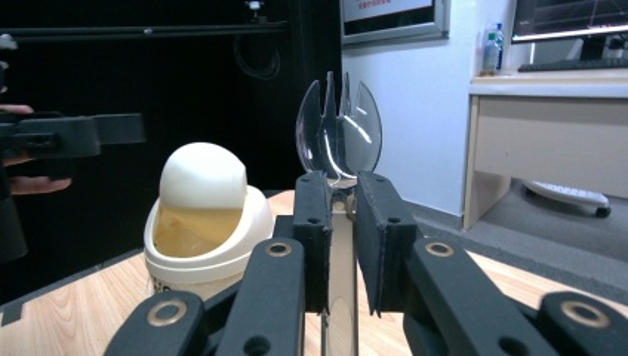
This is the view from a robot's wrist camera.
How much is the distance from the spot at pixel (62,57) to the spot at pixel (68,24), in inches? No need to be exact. 4 in
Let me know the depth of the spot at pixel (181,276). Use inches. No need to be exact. 11 in
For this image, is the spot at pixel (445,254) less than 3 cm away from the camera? No
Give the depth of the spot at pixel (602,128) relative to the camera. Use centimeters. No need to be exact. 110 cm
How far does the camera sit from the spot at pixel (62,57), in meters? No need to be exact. 1.07 m
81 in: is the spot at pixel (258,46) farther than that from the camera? No
